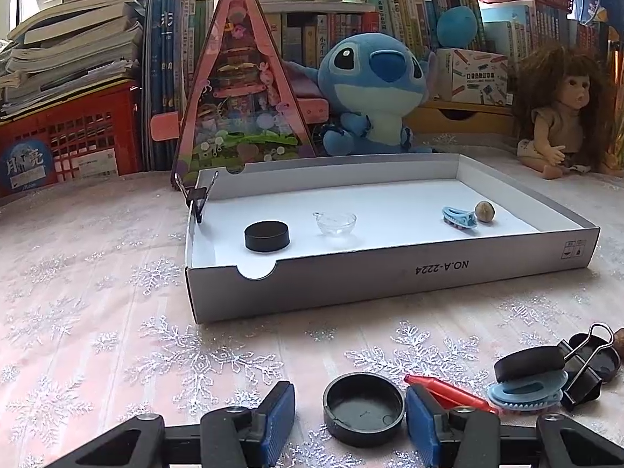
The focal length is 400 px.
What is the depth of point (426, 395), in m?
0.132
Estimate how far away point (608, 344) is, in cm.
18.0
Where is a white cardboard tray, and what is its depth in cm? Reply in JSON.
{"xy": [383, 284], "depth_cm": 23.2}
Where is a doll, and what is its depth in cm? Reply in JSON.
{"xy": [566, 117], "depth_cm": 55.0}
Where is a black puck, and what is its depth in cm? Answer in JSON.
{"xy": [266, 237], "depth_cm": 28.4}
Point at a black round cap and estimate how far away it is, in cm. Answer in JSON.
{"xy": [363, 411], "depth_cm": 15.7}
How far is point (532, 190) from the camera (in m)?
0.347
